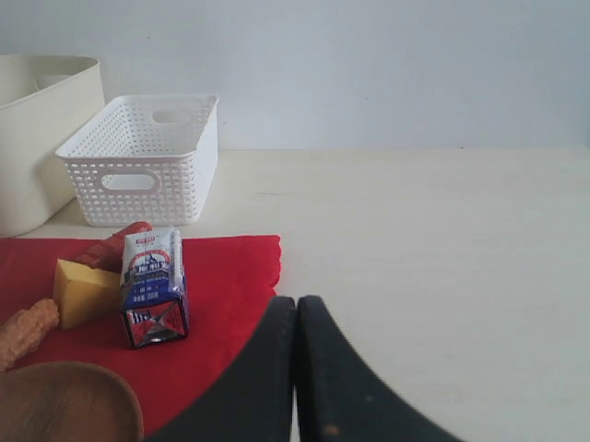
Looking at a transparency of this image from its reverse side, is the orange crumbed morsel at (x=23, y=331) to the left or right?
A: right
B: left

A: right

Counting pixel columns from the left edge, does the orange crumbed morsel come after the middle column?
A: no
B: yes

A: no

